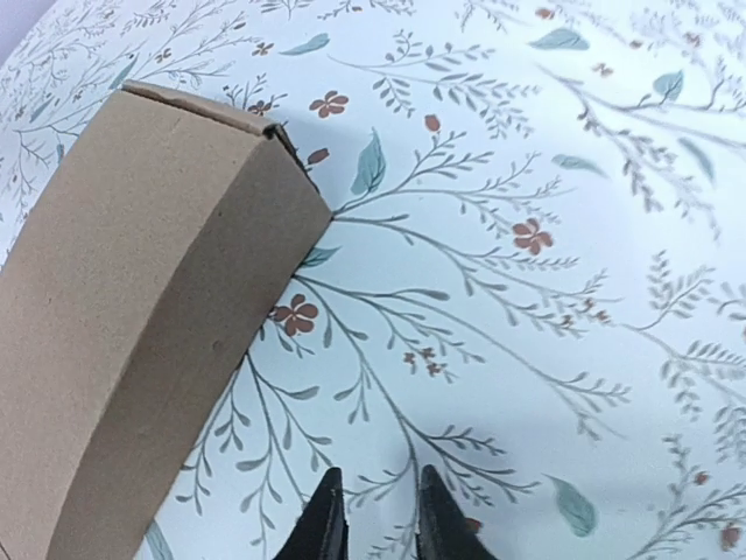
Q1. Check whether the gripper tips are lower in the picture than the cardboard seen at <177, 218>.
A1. Yes.

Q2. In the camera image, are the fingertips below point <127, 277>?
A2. Yes.

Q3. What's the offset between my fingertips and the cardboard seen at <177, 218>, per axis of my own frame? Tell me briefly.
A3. You'd move 5.4 centimetres left, 6.0 centimetres up and 3.3 centimetres forward.

